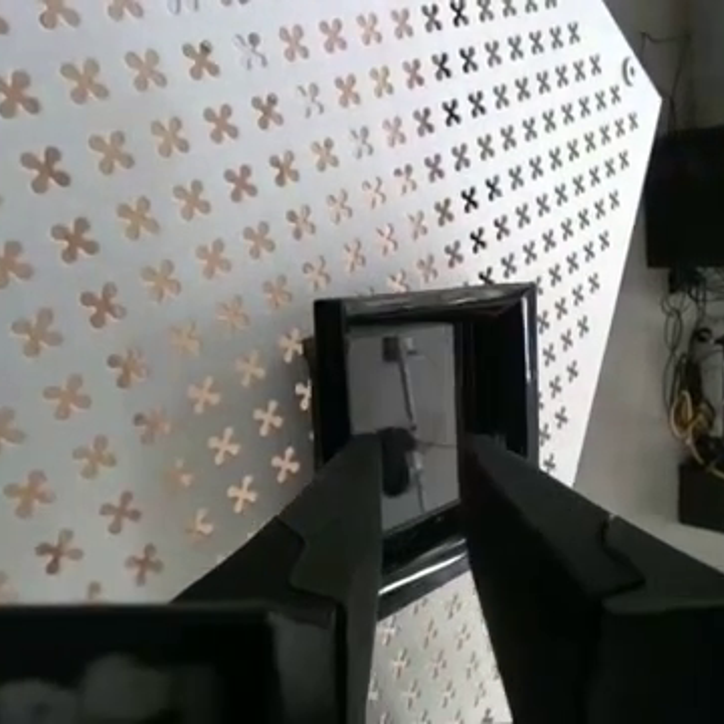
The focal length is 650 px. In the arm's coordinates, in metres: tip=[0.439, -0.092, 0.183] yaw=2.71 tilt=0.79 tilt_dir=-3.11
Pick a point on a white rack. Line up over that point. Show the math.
White rack: pixel (35, 302)
Where the gripper would land: (292, 443)
Gap right in the picture: about -0.052 m
Gap up in the picture: about 0.029 m
Picture right, in the arm's axes = (cos(yaw), sin(yaw)) = (cos(2.71), sin(2.71)) = (-0.908, 0.418)
Picture up, in the arm's axes = (-sin(yaw), cos(yaw)) = (-0.418, -0.908)
Move = gap right * picture right + gap up * picture up = -0.052 * (-0.908, 0.418) + 0.029 * (-0.418, -0.908) = (0.035, -0.048) m
Goal = tip + move = (0.439, -0.092) + (0.035, -0.048) = (0.474, -0.140) m
Length of the move = sqrt(0.035^2 + (-0.048)^2) = 0.059 m
Lined up to begin with (within 0.02 m)? 0.059 >= 0.02, so no
